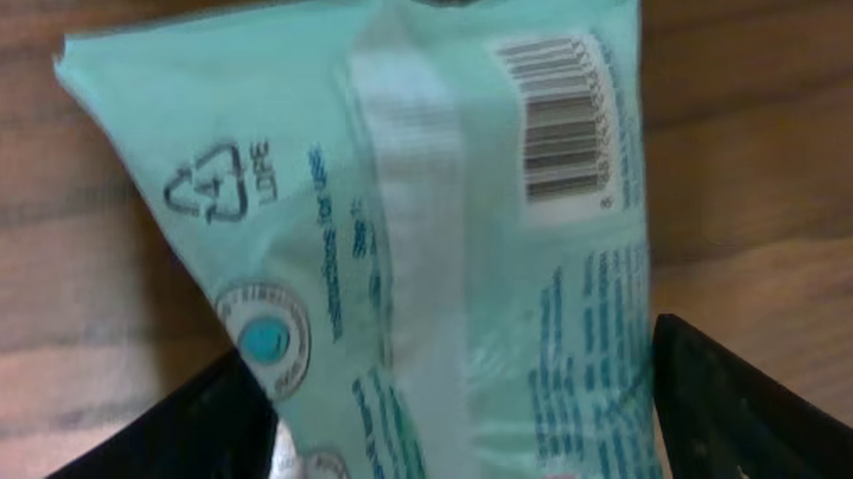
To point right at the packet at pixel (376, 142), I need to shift one centimetre left and four centimetres up.
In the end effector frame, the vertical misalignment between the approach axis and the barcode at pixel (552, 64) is five centimetres up.
